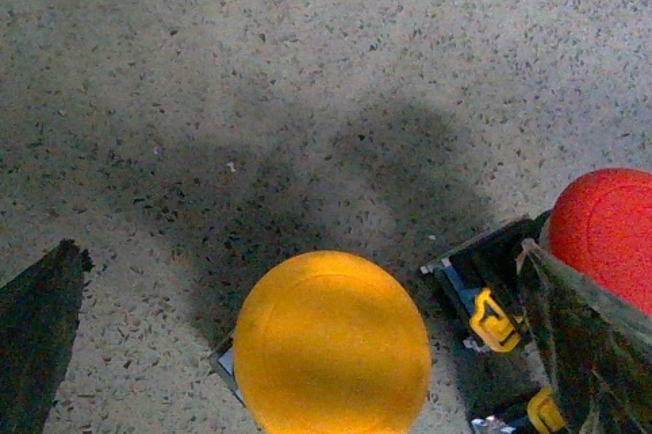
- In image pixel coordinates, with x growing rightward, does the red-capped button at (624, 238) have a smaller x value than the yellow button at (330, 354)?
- No
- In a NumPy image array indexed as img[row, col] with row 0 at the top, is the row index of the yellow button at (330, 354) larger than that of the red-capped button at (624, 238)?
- Yes
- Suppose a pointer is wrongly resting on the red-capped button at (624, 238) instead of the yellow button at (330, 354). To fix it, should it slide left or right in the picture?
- Left
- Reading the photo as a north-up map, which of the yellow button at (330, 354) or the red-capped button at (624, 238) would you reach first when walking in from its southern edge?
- The yellow button
